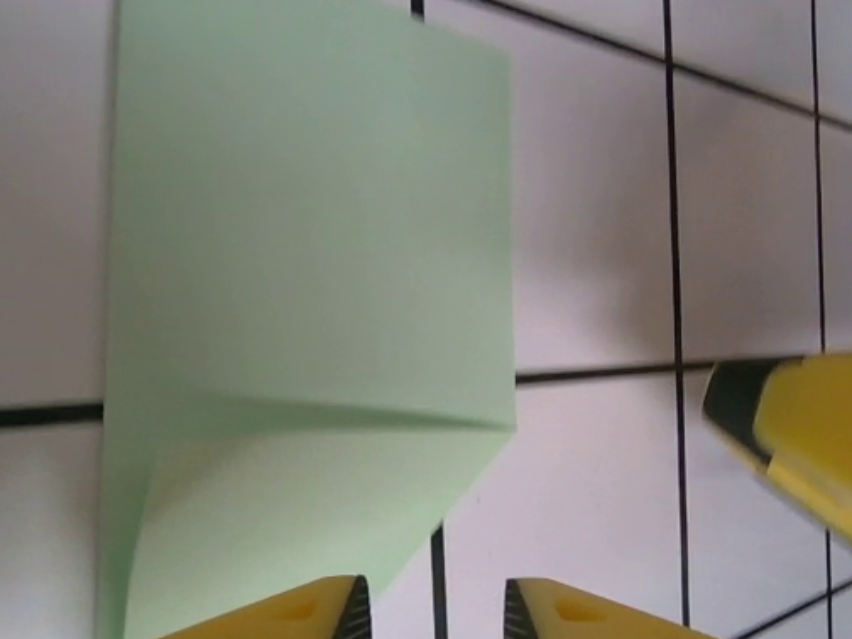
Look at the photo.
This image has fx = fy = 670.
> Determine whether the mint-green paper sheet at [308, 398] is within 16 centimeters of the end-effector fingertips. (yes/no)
Yes
